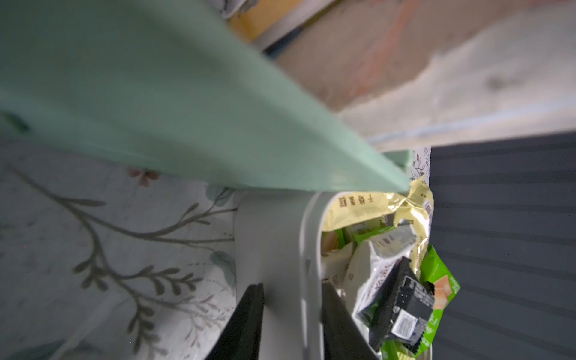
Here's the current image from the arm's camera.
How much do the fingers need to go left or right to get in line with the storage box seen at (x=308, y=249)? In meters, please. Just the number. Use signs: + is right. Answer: 0.008
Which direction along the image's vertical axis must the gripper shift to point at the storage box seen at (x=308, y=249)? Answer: up
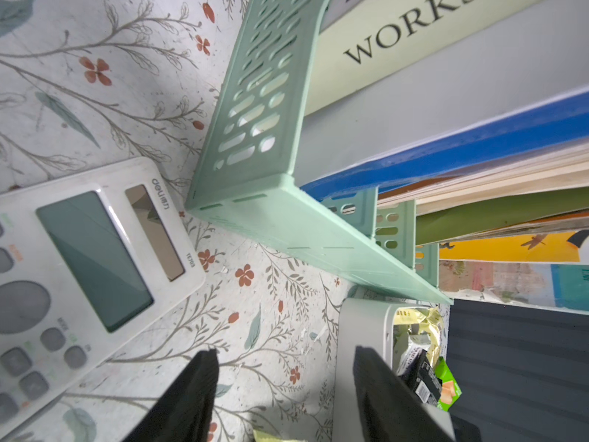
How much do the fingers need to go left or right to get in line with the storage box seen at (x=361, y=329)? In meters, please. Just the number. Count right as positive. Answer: 0.084
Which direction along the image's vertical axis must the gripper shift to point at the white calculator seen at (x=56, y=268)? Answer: up
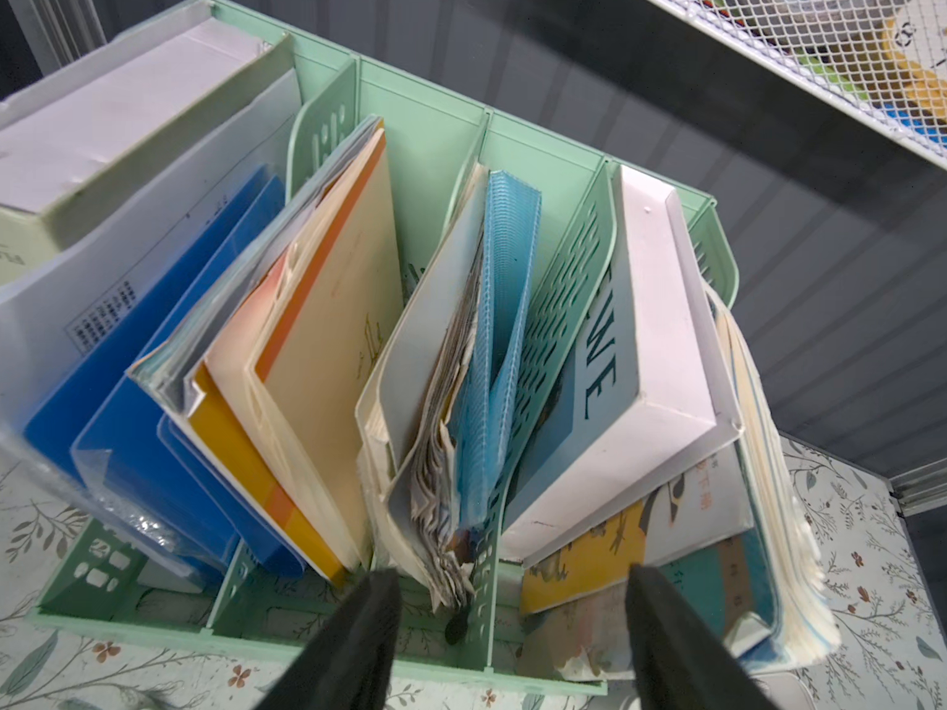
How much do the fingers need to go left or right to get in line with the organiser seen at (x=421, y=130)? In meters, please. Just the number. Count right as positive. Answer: -0.054
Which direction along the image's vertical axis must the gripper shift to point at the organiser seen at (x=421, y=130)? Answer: up
